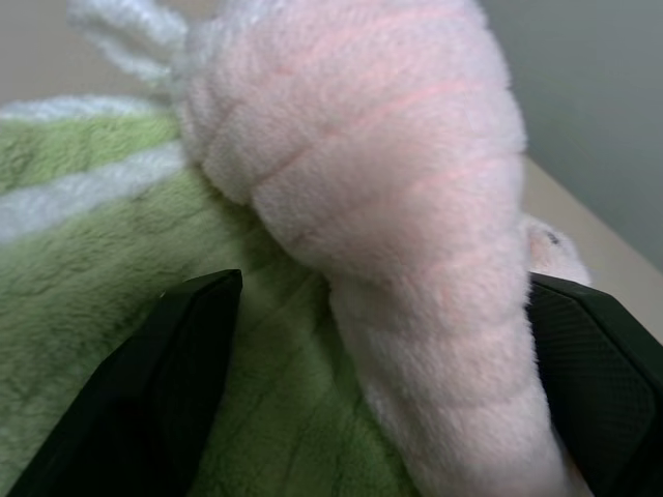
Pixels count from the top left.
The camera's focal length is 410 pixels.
Check whether the distance from the camera to pixel 80,247 is below 30 millimetres.
no

Check whether the distance from the camera to pixel 74,337 exceeds 100 millimetres.
no

Distance, pixel 102,335 to pixel 168,369? [mm] Roughly is fine.
22

What's the range from the camera to pixel 102,335? [mm] Roughly is fine.
75

What's the range from the camera to pixel 71,377? [mm] Roughly is fine.
71

How far away from the viewer does pixel 615,333 sit? [mm] Roughly is fine.
66

What distance separates pixel 287,35 from the camera? [mm] Roughly is fine.
63

Let me know the depth of pixel 168,369. [mm] Roughly is fine.
62

